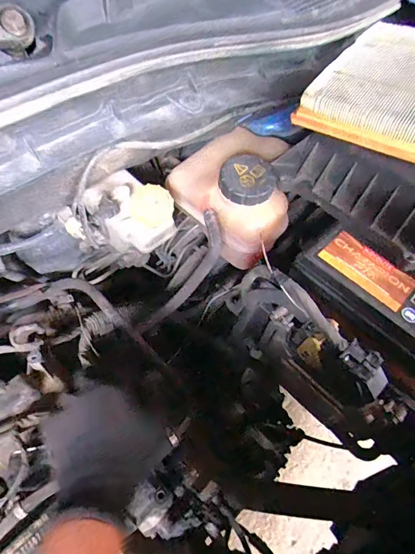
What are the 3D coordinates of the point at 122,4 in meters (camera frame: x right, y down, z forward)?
(-0.086, -0.274, 0.389)

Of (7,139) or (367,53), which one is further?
(367,53)

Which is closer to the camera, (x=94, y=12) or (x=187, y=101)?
(x=94, y=12)

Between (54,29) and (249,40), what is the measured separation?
198 mm

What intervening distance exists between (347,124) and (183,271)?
0.28 meters

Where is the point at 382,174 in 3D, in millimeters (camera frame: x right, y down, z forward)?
(186, -108, 409)

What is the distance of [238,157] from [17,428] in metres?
0.38

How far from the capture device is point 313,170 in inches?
17.95

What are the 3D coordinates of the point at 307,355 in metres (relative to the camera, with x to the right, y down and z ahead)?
(0.105, 0.082, 0.404)

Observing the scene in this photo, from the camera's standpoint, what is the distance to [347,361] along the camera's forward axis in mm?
372

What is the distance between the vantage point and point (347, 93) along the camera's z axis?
42.3cm

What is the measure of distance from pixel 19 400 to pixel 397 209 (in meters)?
0.45

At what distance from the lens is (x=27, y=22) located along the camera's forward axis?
333 millimetres

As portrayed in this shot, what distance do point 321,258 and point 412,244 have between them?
93mm

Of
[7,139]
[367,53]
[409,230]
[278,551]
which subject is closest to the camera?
[7,139]

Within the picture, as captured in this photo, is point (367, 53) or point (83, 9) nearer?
point (83, 9)

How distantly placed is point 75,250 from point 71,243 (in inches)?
0.59

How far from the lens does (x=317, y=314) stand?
36.9cm

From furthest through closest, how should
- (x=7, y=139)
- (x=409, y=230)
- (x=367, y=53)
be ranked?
(x=367, y=53)
(x=409, y=230)
(x=7, y=139)

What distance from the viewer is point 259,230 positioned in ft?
1.57

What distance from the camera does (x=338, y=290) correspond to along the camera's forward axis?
16.21 inches

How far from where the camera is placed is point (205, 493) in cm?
44.6

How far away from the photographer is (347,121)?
0.41 m
